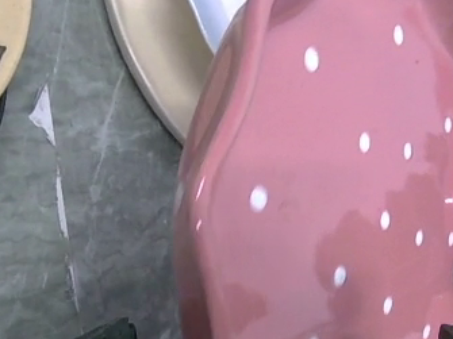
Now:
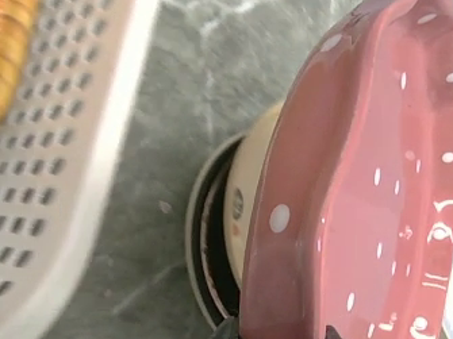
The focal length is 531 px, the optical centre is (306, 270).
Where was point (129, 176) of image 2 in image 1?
out of view
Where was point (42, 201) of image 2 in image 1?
out of view
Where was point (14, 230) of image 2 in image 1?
out of view
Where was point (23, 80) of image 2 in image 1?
out of view
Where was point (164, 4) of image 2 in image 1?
out of view
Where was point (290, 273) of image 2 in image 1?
moved
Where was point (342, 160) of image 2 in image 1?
moved
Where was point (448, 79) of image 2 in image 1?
out of view
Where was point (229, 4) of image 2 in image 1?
out of view
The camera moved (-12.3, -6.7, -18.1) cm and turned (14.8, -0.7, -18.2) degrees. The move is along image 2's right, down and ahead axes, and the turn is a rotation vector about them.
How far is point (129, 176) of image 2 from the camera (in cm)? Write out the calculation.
In image 1: out of view, so can't triangulate
Depth: about 28.1 cm
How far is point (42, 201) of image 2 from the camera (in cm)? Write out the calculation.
In image 1: out of view, so can't triangulate
Depth: about 18.3 cm
